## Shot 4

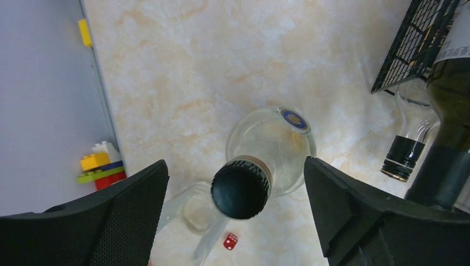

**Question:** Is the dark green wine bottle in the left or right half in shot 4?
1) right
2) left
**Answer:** 1

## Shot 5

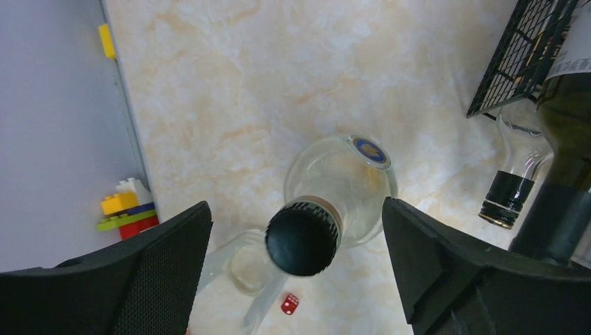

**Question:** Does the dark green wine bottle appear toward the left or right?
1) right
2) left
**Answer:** 1

